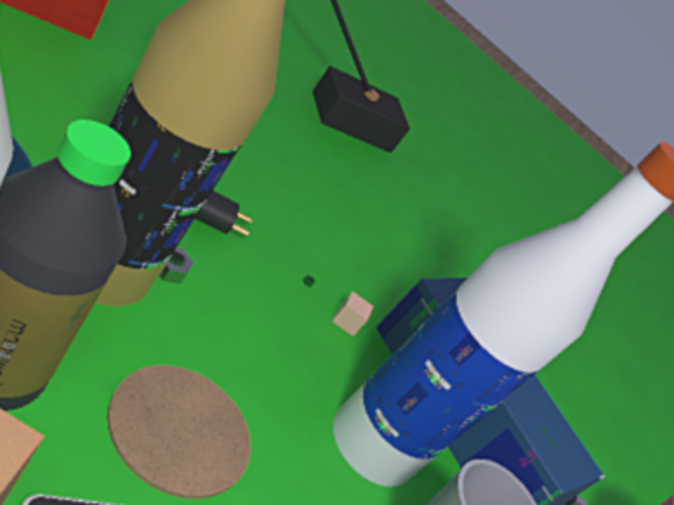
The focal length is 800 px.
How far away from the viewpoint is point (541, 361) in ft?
1.642

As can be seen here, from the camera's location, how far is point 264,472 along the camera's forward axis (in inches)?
20.71

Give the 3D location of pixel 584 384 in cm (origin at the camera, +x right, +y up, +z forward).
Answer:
(26.9, -14.4, 85.6)

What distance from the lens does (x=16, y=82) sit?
66.7cm

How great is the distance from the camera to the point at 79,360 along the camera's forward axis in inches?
19.93

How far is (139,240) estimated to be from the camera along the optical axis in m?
0.515

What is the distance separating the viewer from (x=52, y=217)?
37.5 centimetres

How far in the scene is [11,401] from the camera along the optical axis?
447 mm

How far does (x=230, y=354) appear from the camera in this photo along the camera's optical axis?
58.5 cm

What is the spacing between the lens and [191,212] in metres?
0.518
